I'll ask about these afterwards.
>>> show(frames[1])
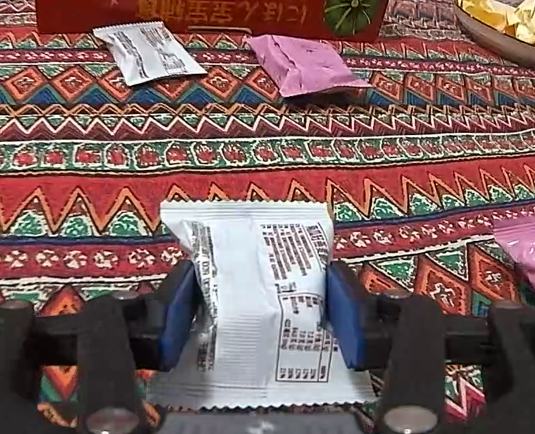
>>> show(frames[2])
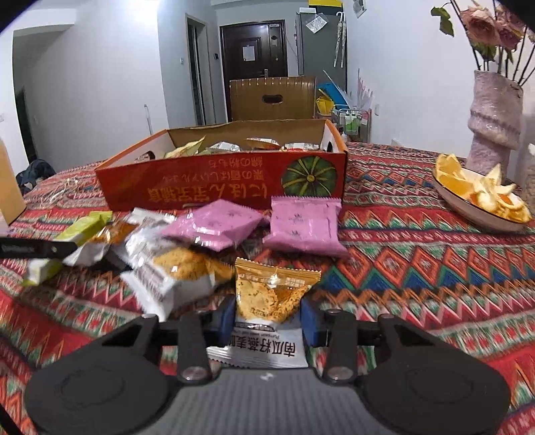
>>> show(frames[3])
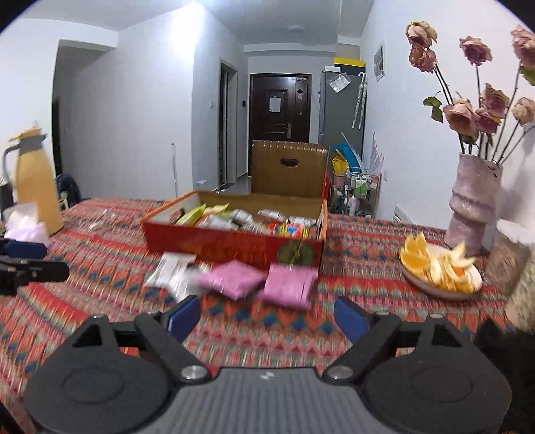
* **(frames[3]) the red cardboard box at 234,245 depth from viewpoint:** 0.38 metres
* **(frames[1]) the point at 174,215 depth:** 0.16 metres
